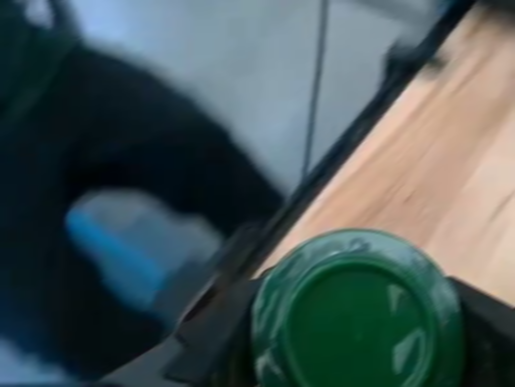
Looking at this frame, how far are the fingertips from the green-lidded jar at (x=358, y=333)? 30 mm
